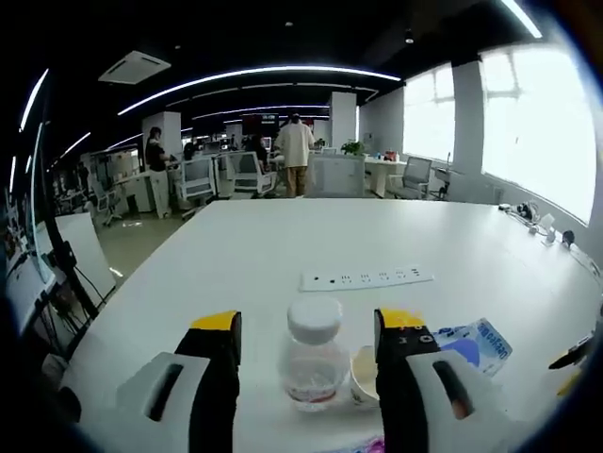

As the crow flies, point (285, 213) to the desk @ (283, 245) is 0.24 metres.
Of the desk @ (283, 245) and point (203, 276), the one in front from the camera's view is point (203, 276).
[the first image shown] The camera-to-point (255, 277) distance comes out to 0.40 metres.
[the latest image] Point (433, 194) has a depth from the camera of 2.51 metres.
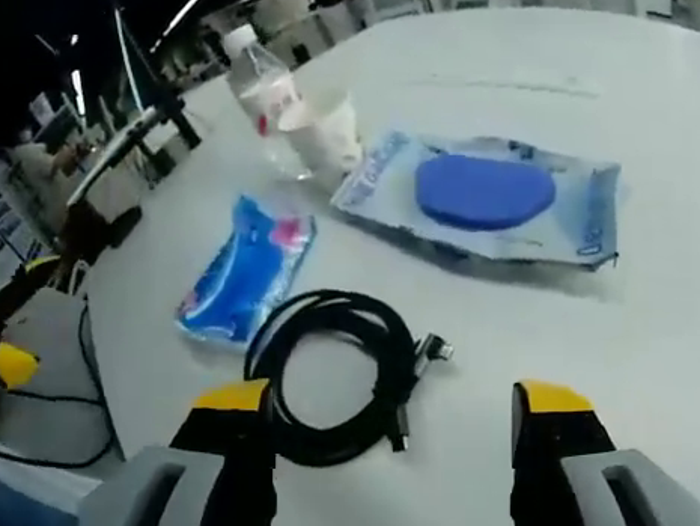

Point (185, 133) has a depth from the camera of 0.71 metres.
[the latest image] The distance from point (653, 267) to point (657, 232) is 0.03 metres.
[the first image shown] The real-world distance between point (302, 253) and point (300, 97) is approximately 6.16 metres.
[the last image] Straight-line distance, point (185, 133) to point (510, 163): 0.79 metres.
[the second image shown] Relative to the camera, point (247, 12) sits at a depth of 3.77 metres.
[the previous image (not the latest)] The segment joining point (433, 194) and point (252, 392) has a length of 3.10 metres.
